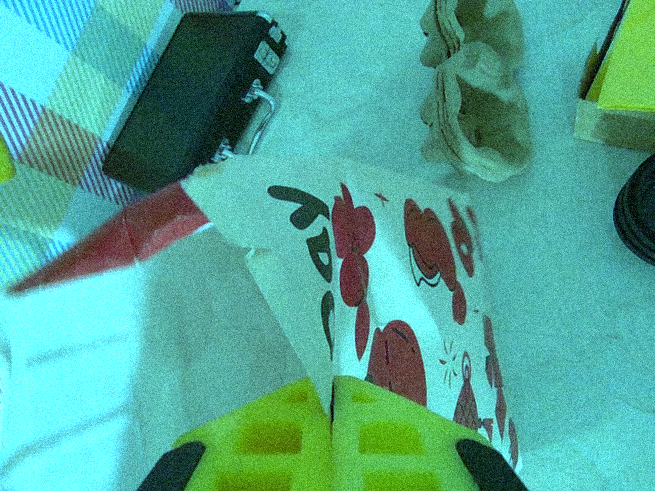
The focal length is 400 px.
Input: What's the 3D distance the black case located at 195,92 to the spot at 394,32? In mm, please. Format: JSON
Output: {"value_mm": 279}
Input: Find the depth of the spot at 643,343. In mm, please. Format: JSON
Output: {"value_mm": 298}
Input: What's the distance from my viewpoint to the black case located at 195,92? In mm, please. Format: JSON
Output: {"value_mm": 559}
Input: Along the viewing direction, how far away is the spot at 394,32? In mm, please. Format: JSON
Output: {"value_mm": 505}
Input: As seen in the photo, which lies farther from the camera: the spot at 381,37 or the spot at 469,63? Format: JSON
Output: {"value": "spot at 381,37"}
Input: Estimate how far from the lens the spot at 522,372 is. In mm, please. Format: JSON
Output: {"value_mm": 329}
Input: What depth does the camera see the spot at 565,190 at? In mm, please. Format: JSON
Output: {"value_mm": 355}
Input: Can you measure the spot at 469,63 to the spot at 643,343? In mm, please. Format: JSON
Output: {"value_mm": 267}
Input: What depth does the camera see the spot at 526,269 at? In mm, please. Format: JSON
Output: {"value_mm": 351}
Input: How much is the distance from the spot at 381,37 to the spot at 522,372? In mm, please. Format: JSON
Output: {"value_mm": 426}
